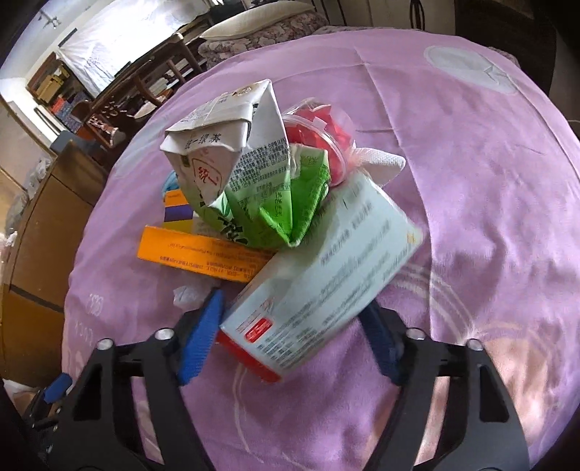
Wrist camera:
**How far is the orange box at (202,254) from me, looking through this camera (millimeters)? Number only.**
114

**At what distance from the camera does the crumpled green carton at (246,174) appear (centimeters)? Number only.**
8.9

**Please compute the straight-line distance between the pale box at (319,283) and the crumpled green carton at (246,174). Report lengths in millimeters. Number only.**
55

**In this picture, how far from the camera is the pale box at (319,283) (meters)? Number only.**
0.094

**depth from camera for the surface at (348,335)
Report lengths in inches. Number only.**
4.3

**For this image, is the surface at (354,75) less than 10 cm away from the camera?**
No.

